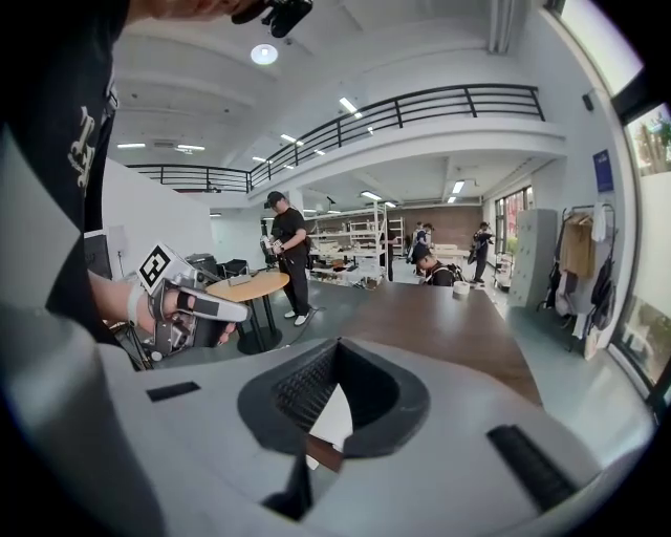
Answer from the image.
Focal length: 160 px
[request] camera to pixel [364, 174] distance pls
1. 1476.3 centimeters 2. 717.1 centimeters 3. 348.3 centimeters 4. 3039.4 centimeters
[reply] 3
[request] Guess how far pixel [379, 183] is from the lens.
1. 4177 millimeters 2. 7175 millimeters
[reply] 1
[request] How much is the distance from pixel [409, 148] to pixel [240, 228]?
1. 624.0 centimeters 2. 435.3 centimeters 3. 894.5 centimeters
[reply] 1
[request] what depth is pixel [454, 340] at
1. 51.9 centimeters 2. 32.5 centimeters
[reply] 1
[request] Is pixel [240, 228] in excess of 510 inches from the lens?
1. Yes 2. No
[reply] 2
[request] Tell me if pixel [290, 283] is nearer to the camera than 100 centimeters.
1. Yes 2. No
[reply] 2
